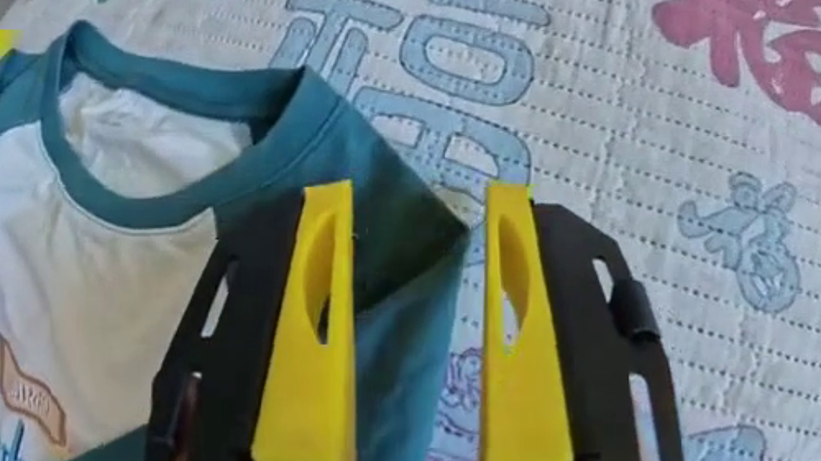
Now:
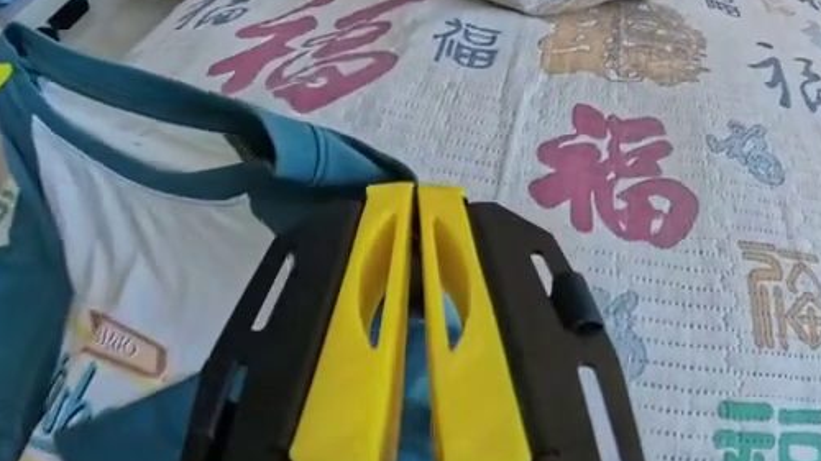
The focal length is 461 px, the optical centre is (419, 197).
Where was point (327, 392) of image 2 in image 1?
moved
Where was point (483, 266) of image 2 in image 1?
moved
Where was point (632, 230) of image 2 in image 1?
[789, 95]
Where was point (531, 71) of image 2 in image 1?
out of view
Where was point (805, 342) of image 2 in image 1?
out of view
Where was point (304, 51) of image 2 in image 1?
out of view
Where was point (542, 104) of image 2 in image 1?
out of view
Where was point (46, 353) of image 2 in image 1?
moved
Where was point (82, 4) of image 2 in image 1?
out of view
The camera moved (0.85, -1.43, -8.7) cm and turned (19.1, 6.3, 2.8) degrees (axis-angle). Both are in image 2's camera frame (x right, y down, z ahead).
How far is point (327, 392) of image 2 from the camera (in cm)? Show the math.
In image 1: it moved, so can't triangulate
Estimated depth ≈ 6.8 cm
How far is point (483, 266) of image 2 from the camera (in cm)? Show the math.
In image 1: it moved, so can't triangulate
Estimated depth ≈ 9.1 cm
